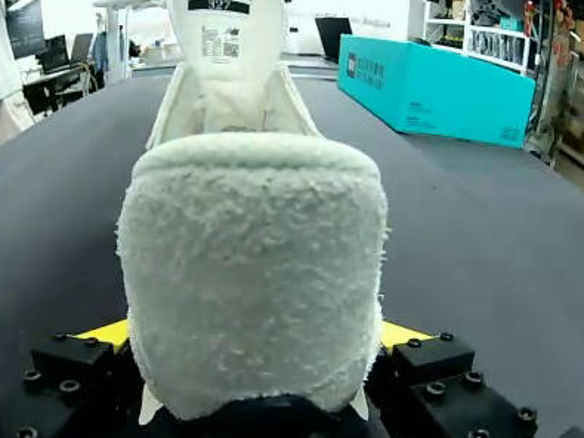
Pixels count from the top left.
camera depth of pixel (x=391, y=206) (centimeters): 26.2
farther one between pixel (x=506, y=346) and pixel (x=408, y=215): pixel (x=408, y=215)
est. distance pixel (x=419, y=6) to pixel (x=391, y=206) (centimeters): 509.4
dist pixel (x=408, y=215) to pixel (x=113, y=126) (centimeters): 42.6
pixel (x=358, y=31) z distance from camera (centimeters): 355.5
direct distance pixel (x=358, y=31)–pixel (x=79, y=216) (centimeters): 430.8
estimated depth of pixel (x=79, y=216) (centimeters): 20.8
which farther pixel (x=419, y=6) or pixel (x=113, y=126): pixel (x=419, y=6)
